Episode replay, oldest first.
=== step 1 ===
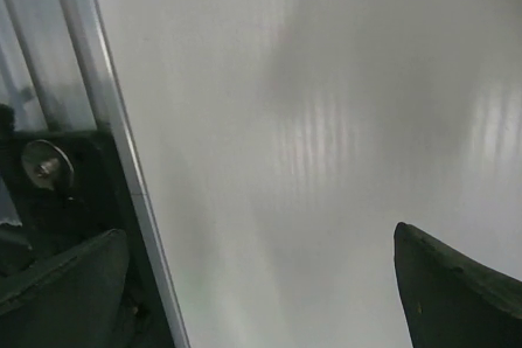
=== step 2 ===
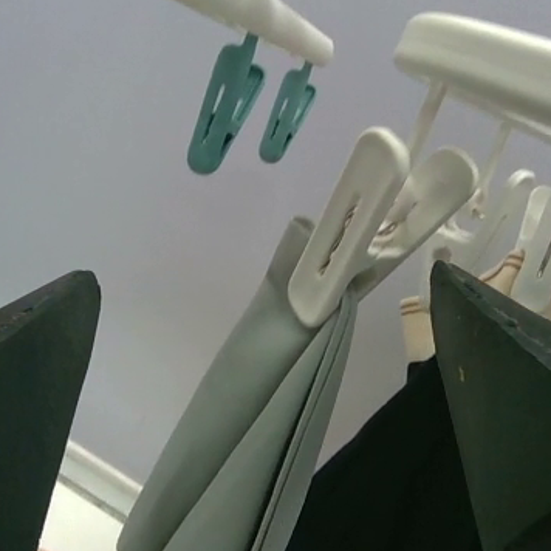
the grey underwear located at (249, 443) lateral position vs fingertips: 0.4 cm to the left
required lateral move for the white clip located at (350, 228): right
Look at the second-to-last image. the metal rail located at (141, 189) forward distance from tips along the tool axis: 6.3 cm
